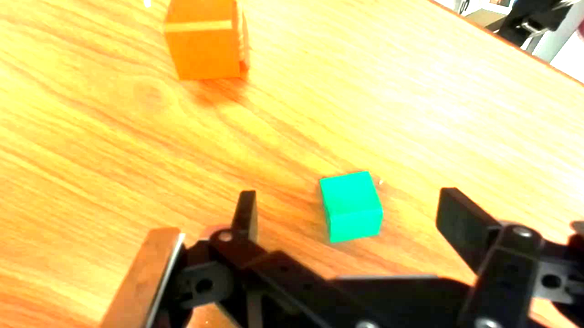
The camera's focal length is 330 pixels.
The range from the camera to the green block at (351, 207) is 17.9 cm.
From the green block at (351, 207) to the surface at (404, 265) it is 5.6 cm.
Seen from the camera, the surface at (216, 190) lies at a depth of 19.1 cm.
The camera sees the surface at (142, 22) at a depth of 18.2 cm.
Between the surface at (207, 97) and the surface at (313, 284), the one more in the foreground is the surface at (313, 284).
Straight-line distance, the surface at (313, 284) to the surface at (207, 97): 13.2 cm.
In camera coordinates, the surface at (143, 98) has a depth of 18.5 cm.
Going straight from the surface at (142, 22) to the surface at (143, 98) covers 4.1 cm.
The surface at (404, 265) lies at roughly 20.0 cm from the camera.
